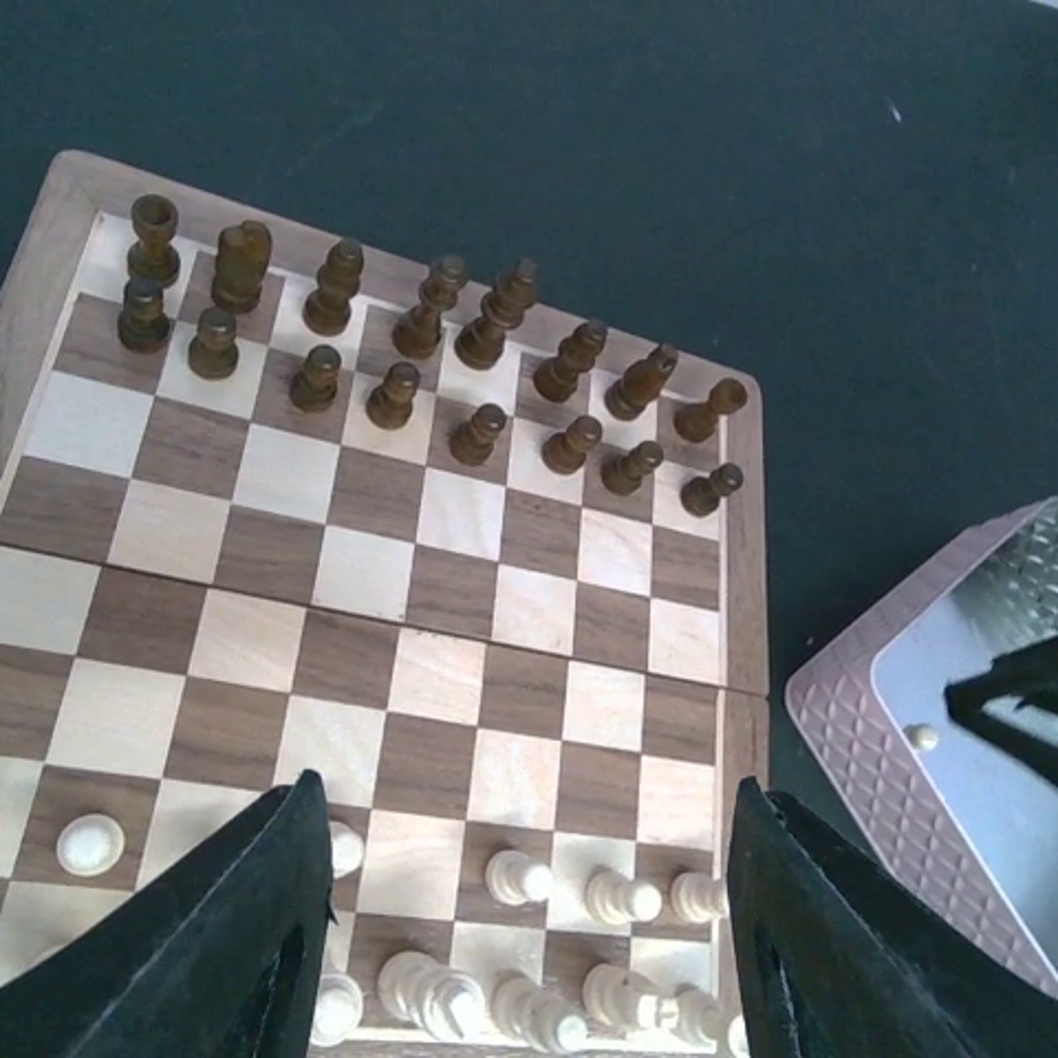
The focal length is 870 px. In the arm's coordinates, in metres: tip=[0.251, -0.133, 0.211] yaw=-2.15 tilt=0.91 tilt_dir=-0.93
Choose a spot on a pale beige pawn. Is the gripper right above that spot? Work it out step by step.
Pale beige pawn: at (620, 902)
Where the gripper would land: (285, 862)
Error right in the picture ≈ 0.100 m
Error up in the picture ≈ -0.010 m
Picture right, in the arm's axes = (cos(yaw), sin(yaw)) = (cos(-2.15), sin(-2.15)) = (-0.547, -0.837)
Picture up, in the arm's axes = (-sin(yaw), cos(yaw)) = (0.837, -0.547)
Move = error right * picture right + error up * picture up = 0.100 * (-0.547, -0.837) + (-0.010) * (0.837, -0.547) = (-0.063, -0.078) m
Goal = tip + move = (0.251, -0.133) + (-0.063, -0.078) = (0.188, -0.211) m
Length of the move = sqrt((-0.063)^2 + (-0.078)^2) = 0.100 m
Lined up (within 0.02 m)? 0.100 >= 0.02, so no
